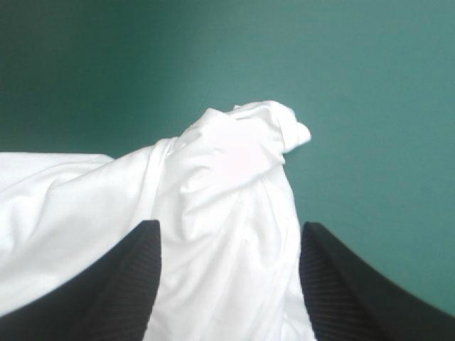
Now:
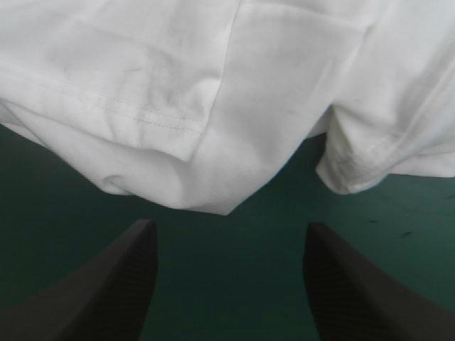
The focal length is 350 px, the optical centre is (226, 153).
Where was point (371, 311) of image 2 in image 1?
on the gripper
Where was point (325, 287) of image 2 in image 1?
on the gripper
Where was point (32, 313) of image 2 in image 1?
on the gripper
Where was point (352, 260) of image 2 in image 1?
on the gripper
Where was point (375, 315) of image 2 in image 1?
on the gripper
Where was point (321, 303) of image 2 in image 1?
on the gripper
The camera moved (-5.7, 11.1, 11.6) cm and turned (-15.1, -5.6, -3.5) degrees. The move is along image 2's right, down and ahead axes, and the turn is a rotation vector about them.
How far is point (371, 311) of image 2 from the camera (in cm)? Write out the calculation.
Same point in image 1: it moves with the camera, so can't triangulate
Depth ≈ 7.2 cm
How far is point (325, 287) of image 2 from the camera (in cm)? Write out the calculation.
Same point in image 1: it moves with the camera, so can't triangulate
Depth ≈ 10.0 cm
